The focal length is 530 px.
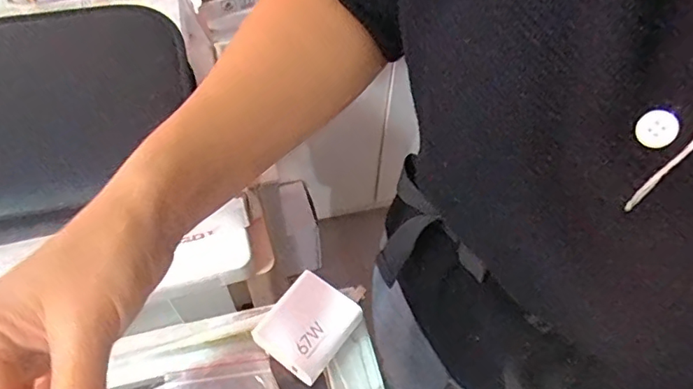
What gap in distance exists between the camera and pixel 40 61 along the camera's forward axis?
420mm

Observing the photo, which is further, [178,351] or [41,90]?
[41,90]

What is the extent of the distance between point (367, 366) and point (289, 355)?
6.1cm

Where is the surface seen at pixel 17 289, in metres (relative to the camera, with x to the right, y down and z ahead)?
(-0.123, 0.036, 0.194)

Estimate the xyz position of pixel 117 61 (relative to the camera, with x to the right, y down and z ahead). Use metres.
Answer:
(-0.195, -0.113, 0.450)

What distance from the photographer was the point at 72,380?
0.604 ft

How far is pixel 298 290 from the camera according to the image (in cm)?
34.9

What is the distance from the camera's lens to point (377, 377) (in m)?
0.355

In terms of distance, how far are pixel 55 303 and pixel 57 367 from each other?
0.076 feet

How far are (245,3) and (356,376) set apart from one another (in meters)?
0.613

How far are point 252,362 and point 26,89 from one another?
0.287 meters

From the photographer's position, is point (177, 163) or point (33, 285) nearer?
point (33, 285)

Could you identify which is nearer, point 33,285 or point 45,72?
point 33,285

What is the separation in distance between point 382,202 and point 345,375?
92.6 centimetres

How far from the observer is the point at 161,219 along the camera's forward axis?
0.229 m

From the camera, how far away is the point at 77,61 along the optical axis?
433mm

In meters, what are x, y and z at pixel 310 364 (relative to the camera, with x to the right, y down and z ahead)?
(-0.023, 0.106, 0.326)

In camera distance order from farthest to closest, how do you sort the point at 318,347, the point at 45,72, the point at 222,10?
the point at 222,10
the point at 45,72
the point at 318,347

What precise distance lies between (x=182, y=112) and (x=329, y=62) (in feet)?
0.333

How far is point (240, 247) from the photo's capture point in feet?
1.374

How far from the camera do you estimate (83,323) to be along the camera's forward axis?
0.192 m

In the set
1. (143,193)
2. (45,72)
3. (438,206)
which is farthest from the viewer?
(45,72)

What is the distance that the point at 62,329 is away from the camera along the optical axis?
0.189 meters
